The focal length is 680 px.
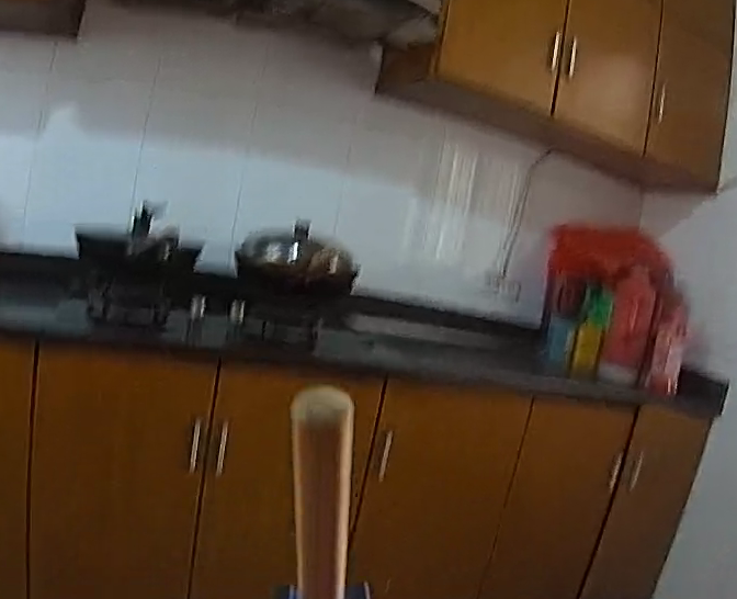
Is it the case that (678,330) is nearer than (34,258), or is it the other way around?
(34,258)

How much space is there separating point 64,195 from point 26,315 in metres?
0.553

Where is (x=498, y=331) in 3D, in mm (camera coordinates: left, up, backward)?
(-435, -100, -2243)

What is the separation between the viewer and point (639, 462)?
6.006 ft

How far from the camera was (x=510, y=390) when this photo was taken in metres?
1.632

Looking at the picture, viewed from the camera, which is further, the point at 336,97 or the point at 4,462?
the point at 336,97

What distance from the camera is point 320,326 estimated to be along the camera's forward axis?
178.6cm

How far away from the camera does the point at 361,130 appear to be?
200.1cm

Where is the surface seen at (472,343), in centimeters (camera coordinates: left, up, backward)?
(-31.3, -12.9, -203.0)

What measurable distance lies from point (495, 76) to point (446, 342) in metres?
0.789

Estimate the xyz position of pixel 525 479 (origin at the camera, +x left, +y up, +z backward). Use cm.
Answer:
(-41.7, -45.9, -169.0)

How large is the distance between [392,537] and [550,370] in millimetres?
667

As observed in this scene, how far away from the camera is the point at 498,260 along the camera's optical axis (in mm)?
2226

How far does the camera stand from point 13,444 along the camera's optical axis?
1.214 meters

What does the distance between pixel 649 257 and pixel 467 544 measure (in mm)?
1180

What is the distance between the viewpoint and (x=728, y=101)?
2.067 m

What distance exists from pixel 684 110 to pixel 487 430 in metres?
1.277

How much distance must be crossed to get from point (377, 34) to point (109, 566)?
1522 millimetres

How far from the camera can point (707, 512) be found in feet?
6.188

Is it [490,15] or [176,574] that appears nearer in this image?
[176,574]

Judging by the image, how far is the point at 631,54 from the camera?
1.885 metres

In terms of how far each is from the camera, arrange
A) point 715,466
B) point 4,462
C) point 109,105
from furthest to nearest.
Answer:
point 715,466, point 109,105, point 4,462

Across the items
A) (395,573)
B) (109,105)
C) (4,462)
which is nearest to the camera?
(4,462)
